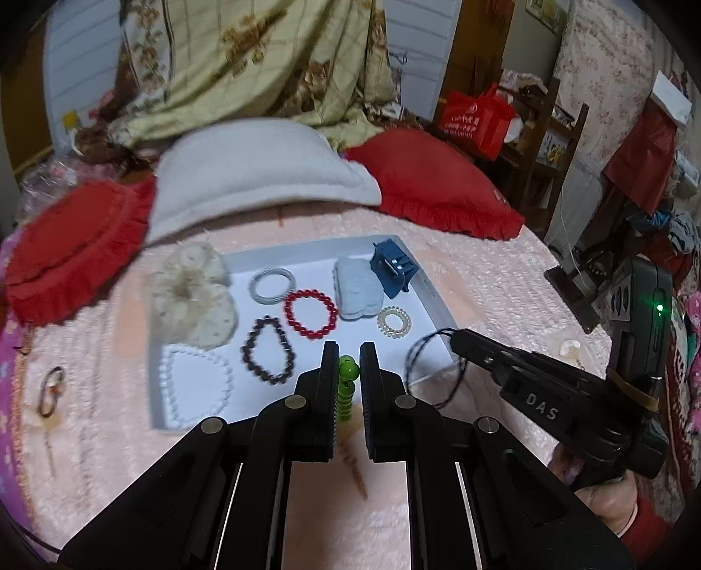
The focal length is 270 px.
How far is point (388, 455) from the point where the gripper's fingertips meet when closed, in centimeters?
6.7

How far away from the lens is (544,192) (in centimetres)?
106.2

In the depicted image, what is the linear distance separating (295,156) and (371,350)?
37.6 centimetres

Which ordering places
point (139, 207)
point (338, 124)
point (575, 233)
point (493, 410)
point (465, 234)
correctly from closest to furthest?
point (493, 410)
point (139, 207)
point (465, 234)
point (338, 124)
point (575, 233)

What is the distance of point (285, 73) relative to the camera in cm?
60.7

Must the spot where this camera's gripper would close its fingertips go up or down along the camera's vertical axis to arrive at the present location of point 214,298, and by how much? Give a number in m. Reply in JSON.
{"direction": "up", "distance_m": 0.022}

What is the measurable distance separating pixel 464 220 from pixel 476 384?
314 millimetres

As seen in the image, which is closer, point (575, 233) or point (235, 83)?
point (235, 83)

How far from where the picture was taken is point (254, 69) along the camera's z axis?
0.575 meters

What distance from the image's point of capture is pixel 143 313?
27.0cm

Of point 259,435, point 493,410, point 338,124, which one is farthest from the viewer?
point 338,124

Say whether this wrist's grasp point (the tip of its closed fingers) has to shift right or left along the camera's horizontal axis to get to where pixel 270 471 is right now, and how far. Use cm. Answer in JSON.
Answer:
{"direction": "left", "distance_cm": 1.7}

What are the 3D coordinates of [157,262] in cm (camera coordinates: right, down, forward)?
(-27.2, -3.5, 31.8)

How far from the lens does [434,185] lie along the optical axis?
469 mm

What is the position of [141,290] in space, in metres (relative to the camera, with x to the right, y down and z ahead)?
(-0.274, 0.004, 0.285)

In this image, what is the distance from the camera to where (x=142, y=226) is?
1.001 ft

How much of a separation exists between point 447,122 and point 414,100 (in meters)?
0.190

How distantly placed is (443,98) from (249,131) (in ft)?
3.594

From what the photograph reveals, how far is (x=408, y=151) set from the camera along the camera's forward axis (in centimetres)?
50.3

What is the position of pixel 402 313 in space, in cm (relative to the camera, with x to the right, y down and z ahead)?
(6.9, 3.2, 33.2)

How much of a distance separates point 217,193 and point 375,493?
42.4 centimetres

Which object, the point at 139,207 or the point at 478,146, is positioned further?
the point at 478,146

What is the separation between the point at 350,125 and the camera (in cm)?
86.6

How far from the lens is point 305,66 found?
25.53 inches

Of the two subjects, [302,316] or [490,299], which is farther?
[490,299]

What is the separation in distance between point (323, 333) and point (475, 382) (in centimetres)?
18.9

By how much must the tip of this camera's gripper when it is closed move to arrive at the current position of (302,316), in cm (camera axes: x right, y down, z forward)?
(-5.1, -0.1, 17.9)
